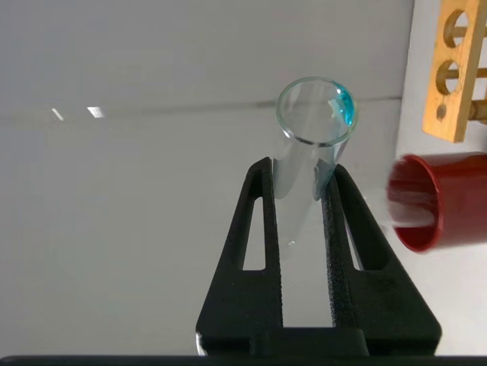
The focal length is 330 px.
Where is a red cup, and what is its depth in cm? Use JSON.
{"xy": [473, 198], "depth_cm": 24.2}
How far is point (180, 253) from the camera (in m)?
0.481
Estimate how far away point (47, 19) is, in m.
0.346
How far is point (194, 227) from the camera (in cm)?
46.8
